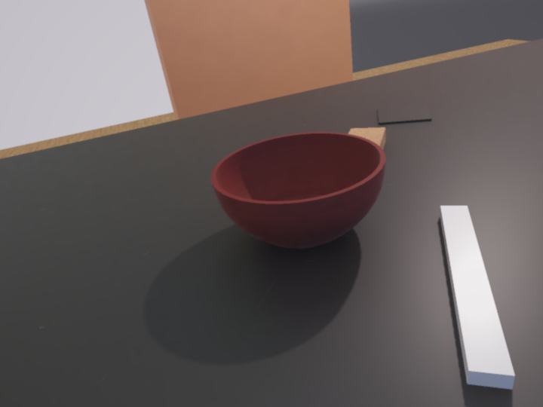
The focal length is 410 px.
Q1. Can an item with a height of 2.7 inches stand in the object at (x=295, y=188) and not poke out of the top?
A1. no

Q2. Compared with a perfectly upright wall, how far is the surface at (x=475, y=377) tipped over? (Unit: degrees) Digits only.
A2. 0

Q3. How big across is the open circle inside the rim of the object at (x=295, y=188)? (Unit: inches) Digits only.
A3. 3.8

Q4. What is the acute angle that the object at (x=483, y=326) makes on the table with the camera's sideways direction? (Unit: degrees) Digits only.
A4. 75

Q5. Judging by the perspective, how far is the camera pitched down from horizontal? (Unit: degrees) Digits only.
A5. 28

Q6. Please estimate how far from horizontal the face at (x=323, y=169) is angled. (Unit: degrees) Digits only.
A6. 59

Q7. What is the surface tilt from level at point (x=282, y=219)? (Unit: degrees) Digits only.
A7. 81

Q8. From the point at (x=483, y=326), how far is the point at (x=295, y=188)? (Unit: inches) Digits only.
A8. 6.1

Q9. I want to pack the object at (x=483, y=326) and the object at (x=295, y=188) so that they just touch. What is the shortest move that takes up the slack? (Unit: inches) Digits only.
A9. 1.6

